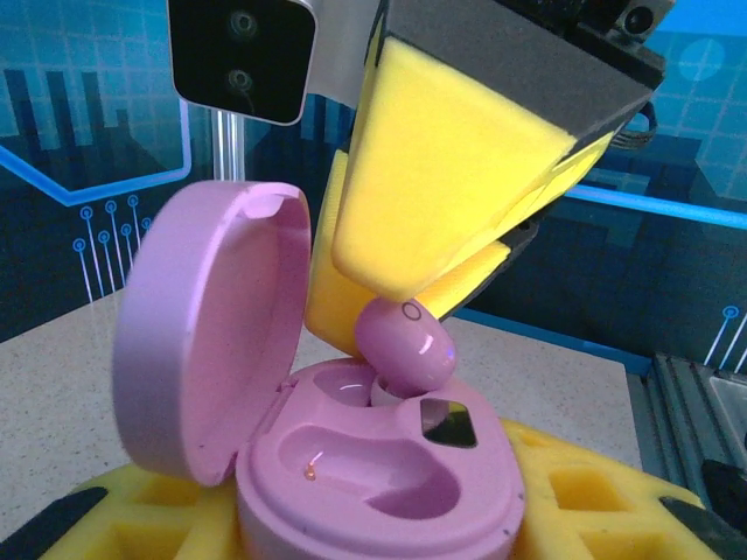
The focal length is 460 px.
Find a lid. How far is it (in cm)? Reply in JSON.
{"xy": [172, 368], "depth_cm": 4.5}
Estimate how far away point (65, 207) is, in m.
0.565
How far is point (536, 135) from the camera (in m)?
0.069
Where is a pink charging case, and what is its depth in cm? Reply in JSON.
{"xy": [343, 477], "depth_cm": 6.3}
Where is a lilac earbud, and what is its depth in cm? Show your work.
Location: (403, 341)
Edge pixels: (364, 355), (447, 333)
Size in pixels = √((447 − 364)² + (355 − 333)²) = 86 px
Actual size ≈ 1.6 cm
Distance = focal length × actual size ÷ size in pixels = 460 × 1.6 ÷ 86 = 8.6 cm
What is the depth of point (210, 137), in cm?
76.3
